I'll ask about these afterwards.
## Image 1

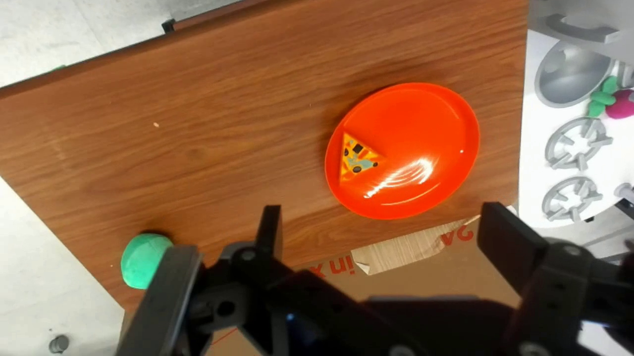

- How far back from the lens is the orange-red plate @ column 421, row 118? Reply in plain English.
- Roughly 43.2 centimetres.
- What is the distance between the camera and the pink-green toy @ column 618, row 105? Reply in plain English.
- 82.5 centimetres or so.
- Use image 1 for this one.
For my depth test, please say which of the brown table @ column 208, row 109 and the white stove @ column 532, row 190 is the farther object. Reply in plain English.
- The white stove, by depth.
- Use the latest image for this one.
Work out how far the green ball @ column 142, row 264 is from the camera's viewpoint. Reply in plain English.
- Roughly 43.0 centimetres from the viewpoint.
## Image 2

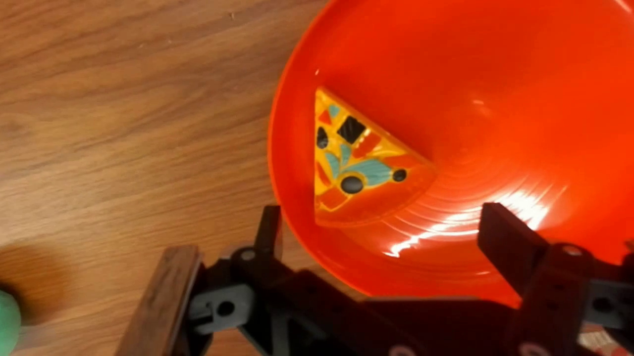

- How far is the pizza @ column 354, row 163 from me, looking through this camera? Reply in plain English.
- 18.5 centimetres.
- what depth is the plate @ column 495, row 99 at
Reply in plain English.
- The camera is 17.7 centimetres from the plate @ column 495, row 99.
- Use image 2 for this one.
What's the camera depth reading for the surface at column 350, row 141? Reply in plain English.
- Close to 18.0 centimetres.
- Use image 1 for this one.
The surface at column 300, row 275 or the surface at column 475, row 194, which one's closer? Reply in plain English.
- The closer one is the surface at column 300, row 275.
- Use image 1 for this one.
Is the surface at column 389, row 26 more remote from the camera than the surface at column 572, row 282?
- Yes.
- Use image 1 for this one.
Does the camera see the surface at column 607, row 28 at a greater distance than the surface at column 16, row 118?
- Yes.
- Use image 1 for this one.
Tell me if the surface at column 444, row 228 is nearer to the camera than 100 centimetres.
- Yes.
